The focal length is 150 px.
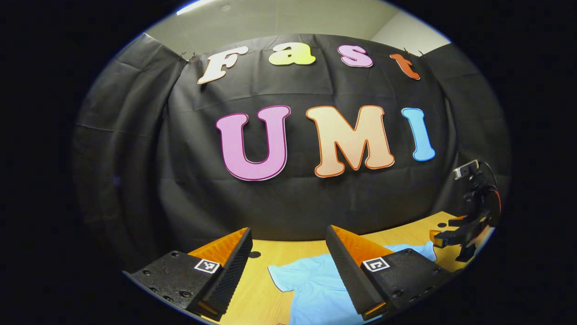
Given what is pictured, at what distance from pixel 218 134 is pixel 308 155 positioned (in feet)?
1.29

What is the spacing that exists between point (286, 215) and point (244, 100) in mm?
583

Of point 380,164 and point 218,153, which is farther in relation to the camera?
point 218,153

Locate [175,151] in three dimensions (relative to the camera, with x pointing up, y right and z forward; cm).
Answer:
(6.8, -57.4, 60.1)

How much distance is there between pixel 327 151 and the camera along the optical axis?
52.8 centimetres

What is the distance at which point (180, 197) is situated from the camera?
22.47 inches

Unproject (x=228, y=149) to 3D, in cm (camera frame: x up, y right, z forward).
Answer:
(5.9, -24.1, 57.0)

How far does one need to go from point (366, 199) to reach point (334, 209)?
0.13m

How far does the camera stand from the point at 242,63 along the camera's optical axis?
640mm

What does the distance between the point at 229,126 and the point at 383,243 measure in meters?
0.81

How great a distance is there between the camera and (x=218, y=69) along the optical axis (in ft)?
2.20

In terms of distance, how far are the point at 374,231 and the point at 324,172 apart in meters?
0.38

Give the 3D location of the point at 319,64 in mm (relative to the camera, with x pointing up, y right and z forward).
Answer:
(554, 153, 583)

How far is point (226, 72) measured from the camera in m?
0.65

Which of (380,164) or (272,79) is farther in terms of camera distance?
(272,79)

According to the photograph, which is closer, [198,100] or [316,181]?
[316,181]

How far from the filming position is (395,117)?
50.2 cm

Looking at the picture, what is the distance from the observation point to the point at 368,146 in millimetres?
510

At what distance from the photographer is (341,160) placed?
52.3 centimetres

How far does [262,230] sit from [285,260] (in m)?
0.19

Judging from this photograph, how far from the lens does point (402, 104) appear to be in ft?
1.63
